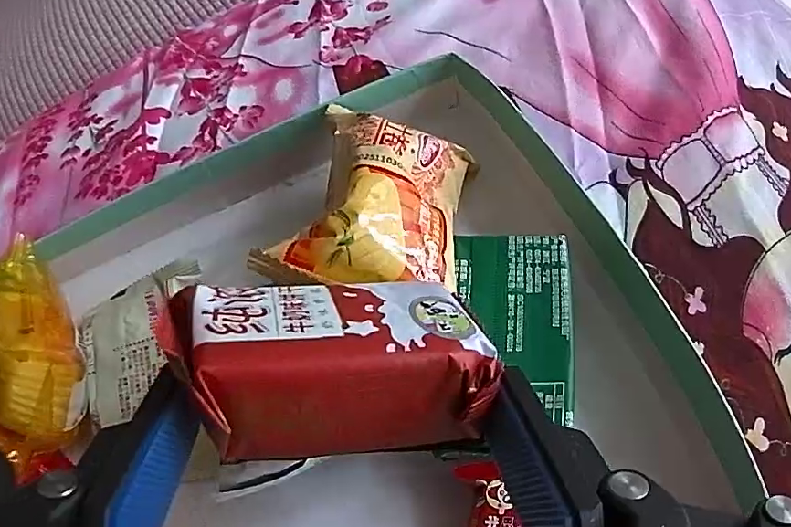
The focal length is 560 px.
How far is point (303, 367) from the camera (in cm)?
10.1
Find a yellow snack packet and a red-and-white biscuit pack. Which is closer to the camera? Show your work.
Yellow snack packet: at (23, 366), depth: about 16.9 cm
Red-and-white biscuit pack: at (383, 366), depth: about 10.1 cm
Compare the depths: 10.1 < 16.9
Closer to the camera: red-and-white biscuit pack
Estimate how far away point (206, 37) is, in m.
0.34
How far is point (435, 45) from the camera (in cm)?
28.4
